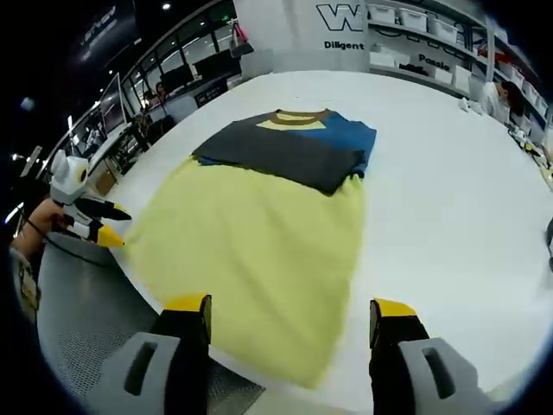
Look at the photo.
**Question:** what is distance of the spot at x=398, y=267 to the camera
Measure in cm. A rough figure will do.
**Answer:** ~15 cm

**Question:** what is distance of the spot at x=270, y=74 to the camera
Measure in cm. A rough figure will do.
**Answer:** ~88 cm

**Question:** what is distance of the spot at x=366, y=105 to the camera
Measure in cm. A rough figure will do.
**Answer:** ~38 cm

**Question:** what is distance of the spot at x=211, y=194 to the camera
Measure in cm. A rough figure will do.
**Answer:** ~25 cm

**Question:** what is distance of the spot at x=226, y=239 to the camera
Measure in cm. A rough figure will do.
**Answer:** ~20 cm

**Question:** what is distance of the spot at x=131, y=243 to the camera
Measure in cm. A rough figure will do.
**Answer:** ~23 cm

